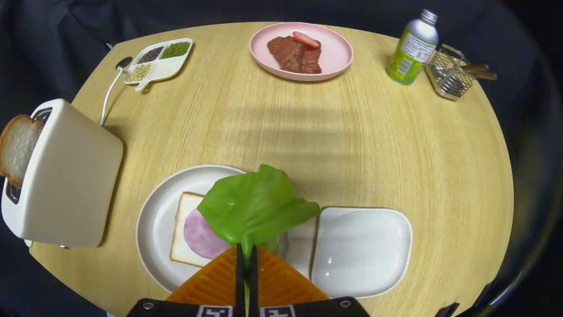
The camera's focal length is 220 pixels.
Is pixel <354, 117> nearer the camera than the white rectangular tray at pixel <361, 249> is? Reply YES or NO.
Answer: NO
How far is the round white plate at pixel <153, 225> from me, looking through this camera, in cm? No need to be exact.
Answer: about 24cm
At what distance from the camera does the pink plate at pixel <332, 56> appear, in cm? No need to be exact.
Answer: about 39cm
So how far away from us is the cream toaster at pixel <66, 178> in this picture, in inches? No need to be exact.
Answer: about 7in
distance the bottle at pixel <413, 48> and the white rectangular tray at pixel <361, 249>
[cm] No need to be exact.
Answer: about 36cm
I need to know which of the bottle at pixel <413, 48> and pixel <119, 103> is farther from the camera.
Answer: pixel <119, 103>
